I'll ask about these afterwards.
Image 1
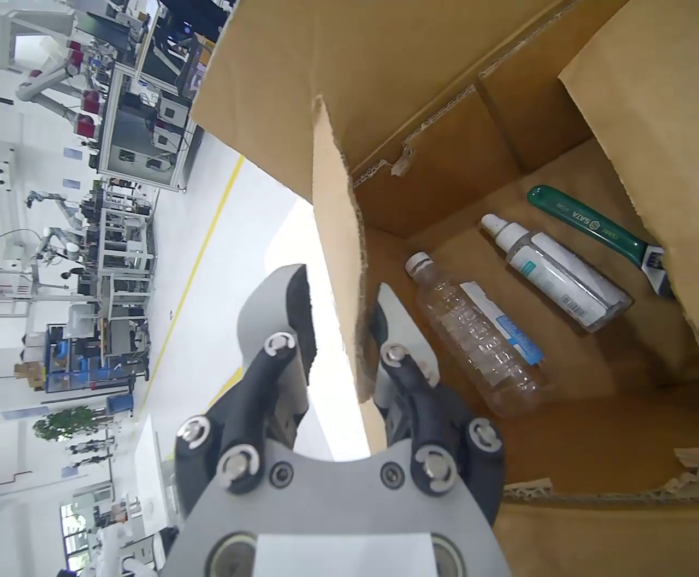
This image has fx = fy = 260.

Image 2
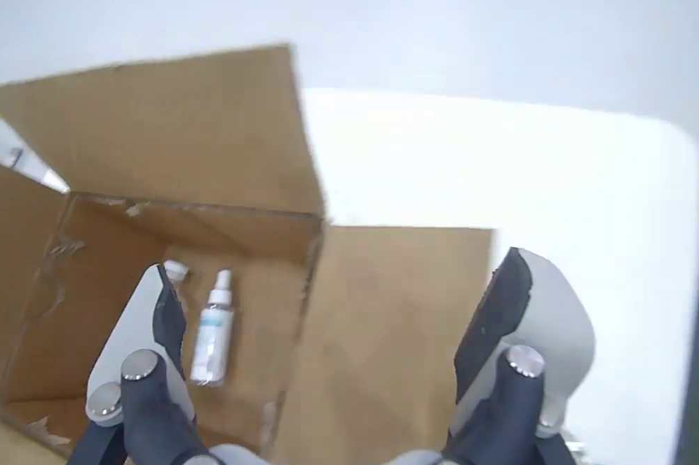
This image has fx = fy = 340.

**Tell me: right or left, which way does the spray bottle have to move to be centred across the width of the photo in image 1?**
Left.

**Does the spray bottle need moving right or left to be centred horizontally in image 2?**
Right.

